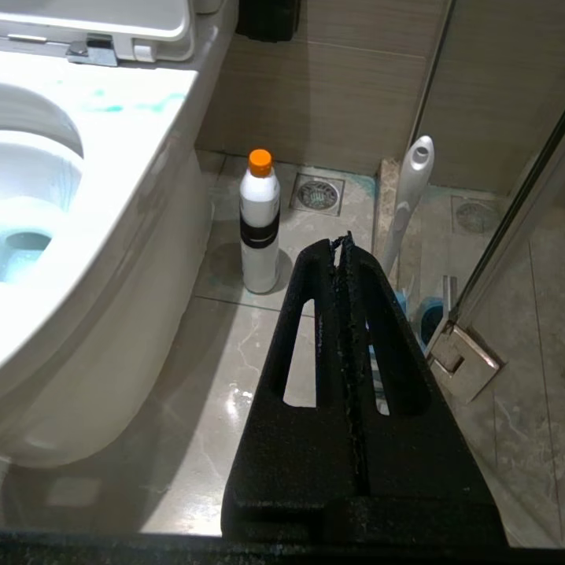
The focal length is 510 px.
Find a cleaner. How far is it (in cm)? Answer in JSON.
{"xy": [259, 223], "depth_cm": 74.3}
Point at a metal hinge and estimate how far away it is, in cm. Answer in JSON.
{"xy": [463, 360], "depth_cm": 50.5}
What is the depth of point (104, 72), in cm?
56.5
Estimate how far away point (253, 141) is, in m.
1.05
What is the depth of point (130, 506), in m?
0.69
